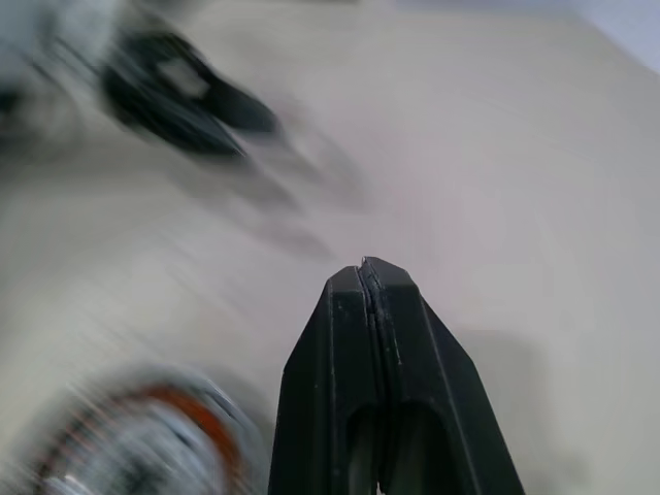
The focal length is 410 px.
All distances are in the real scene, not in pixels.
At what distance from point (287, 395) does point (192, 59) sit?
0.259 meters

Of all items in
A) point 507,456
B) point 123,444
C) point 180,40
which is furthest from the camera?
point 180,40

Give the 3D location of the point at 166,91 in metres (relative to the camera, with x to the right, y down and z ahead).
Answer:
(-0.098, -0.097, 0.251)

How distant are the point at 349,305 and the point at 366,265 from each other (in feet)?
0.065

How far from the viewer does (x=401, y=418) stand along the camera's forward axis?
0.198ft

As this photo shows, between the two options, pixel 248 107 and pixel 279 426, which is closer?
pixel 279 426

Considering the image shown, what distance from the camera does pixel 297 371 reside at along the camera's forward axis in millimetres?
65

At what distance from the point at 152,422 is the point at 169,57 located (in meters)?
0.209

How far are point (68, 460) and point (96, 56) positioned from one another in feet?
0.703

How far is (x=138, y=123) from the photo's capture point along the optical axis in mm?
258

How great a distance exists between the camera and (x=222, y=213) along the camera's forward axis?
0.279 m

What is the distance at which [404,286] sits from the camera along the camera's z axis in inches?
2.99

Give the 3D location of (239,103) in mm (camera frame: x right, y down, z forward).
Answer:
(-60, -102, 287)

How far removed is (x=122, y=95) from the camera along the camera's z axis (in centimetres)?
24.4

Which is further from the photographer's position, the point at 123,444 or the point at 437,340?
the point at 123,444

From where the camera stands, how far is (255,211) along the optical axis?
283mm

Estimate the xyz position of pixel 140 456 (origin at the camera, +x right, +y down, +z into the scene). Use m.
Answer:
(-0.073, 0.083, 0.160)

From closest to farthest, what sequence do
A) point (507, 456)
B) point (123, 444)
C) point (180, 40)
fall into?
point (507, 456) < point (123, 444) < point (180, 40)

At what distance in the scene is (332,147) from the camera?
337 mm

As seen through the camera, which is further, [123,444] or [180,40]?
[180,40]

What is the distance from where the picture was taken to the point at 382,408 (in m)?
0.061
